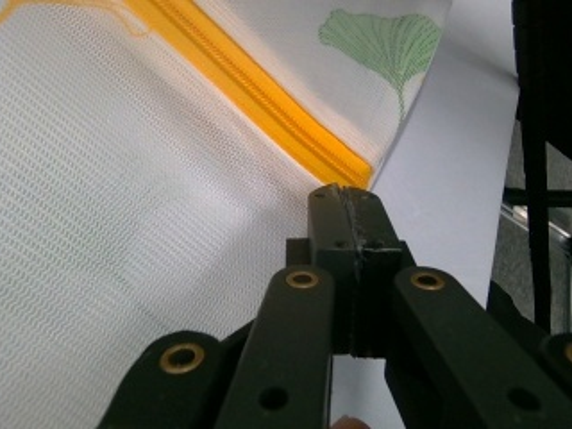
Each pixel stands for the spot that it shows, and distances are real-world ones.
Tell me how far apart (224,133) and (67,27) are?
0.185ft

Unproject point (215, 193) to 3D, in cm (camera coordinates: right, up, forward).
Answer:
(-2.0, 0.6, 11.4)

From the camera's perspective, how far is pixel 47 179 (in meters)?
0.100

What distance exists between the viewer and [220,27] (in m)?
0.136

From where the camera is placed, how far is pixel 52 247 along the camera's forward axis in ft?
0.308

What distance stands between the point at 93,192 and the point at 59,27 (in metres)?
0.056

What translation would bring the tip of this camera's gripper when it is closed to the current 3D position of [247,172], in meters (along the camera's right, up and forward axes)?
(-0.026, 0.015, 0.010)

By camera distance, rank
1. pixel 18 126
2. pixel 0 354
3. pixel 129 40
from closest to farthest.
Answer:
1. pixel 0 354
2. pixel 18 126
3. pixel 129 40

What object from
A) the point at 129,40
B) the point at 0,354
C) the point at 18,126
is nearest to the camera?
the point at 0,354

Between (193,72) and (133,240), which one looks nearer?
(133,240)

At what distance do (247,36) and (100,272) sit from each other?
97mm

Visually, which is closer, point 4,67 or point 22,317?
point 22,317

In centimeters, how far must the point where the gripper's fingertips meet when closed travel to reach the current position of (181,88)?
6.6

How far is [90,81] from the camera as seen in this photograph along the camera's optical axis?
11.5cm

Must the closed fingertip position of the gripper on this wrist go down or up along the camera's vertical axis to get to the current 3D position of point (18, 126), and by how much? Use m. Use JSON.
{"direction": "up", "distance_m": 0.025}

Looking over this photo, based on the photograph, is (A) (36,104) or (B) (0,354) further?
(A) (36,104)

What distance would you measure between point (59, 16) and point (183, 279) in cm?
9.0

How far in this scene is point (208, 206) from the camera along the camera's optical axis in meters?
0.111

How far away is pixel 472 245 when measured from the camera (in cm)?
14.3

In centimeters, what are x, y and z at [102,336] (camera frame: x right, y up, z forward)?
(-4.2, -2.8, 9.0)

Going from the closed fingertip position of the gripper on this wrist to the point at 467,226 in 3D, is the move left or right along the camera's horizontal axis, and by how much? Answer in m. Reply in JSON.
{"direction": "right", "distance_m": 0.055}

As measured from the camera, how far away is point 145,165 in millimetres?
110

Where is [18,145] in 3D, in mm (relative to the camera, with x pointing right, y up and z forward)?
(-68, 18, 101)

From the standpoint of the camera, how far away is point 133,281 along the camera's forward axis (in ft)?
0.317

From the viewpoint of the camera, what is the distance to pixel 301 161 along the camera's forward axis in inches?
5.18

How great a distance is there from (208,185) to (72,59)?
0.055 meters

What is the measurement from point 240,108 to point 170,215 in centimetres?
4.6
